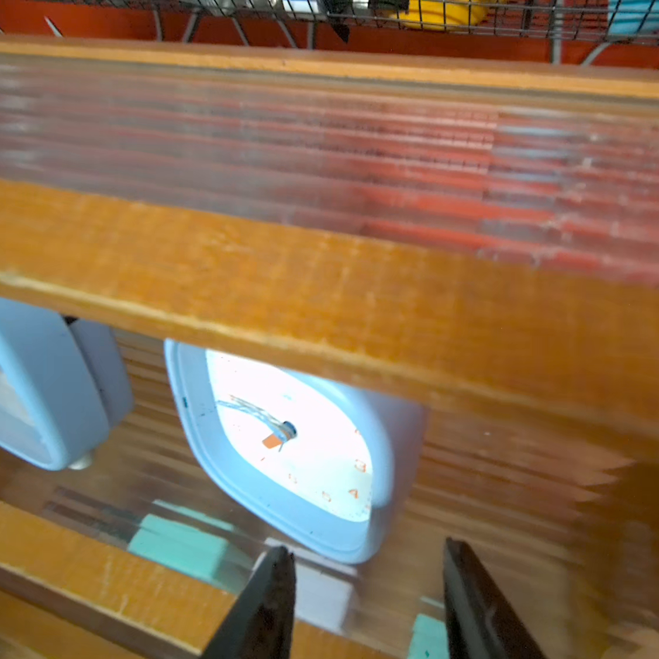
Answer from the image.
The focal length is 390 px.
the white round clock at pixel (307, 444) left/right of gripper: left
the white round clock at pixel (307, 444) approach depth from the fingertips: 5.2 cm
